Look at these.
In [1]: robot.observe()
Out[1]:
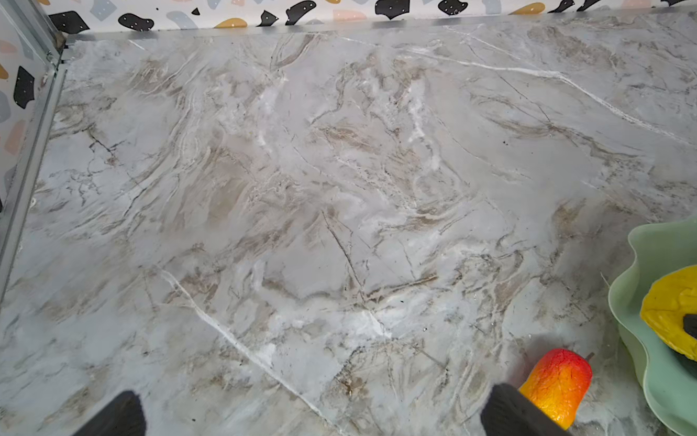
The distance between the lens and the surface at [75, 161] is 38.6 centimetres.
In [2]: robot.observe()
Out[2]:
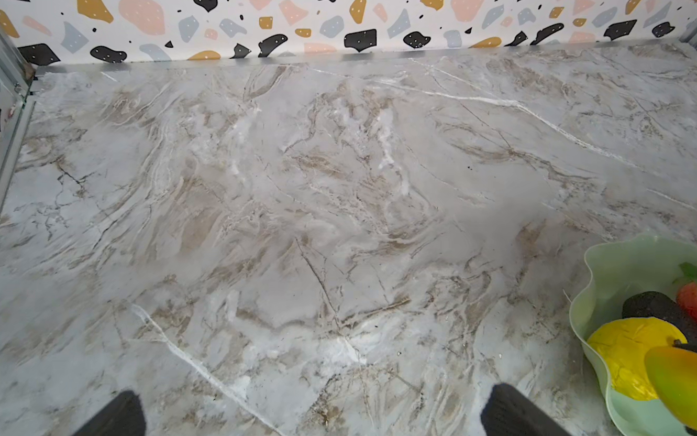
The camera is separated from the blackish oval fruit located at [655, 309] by 37.2 centimetres.
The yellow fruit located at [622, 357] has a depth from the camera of 33.8 centimetres.
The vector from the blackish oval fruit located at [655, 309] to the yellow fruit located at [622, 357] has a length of 7.2 centimetres.
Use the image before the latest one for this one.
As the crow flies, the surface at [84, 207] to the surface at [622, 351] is 57.3 centimetres.
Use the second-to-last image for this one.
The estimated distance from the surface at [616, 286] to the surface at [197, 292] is 38.6 centimetres.
